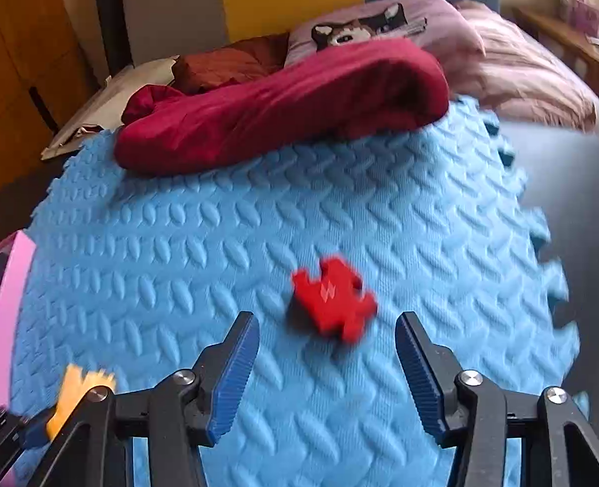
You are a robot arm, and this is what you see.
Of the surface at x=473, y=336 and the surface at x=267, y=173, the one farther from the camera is the surface at x=267, y=173.
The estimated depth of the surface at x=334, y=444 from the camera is 13 centimetres.
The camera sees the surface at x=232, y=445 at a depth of 13 centimetres.
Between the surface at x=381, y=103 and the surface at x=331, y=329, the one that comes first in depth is the surface at x=331, y=329.
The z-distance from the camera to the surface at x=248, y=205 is 23 centimetres.
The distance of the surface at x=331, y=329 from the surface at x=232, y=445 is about 8 centimetres.
